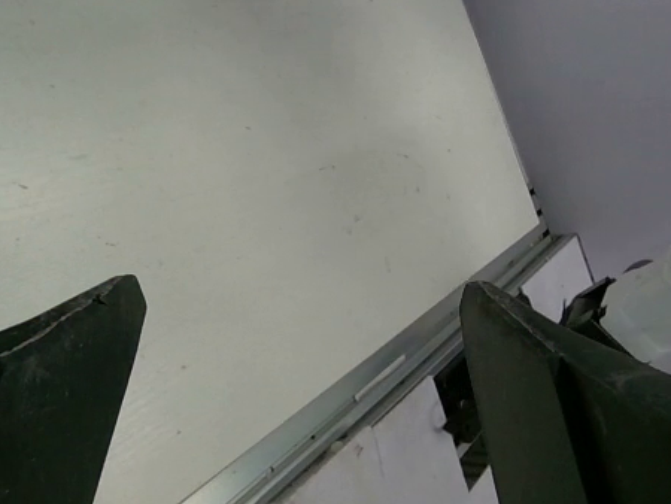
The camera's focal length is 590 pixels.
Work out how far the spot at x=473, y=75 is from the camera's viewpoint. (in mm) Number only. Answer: 701
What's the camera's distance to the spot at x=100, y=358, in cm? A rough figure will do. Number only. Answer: 12
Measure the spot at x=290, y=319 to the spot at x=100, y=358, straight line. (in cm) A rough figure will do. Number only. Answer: 30
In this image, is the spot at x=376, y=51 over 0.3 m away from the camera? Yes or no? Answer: Yes
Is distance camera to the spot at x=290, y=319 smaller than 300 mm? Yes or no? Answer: No
